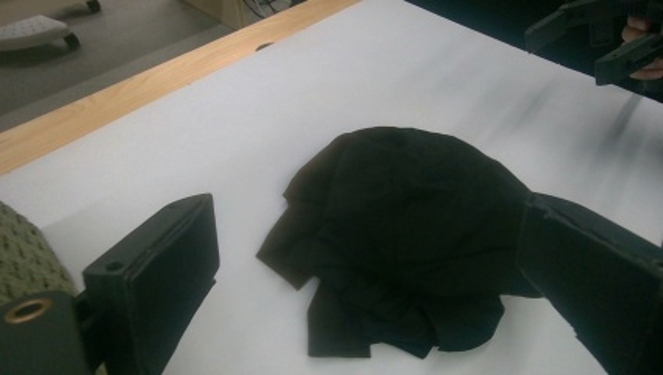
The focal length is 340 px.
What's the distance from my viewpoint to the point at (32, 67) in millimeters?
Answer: 1407 millimetres
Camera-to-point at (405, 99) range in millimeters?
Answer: 419 millimetres
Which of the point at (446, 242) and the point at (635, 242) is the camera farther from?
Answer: the point at (446, 242)
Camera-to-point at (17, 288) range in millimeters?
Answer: 179 millimetres
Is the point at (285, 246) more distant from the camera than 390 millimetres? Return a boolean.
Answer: false
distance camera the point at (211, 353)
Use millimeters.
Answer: 231 millimetres
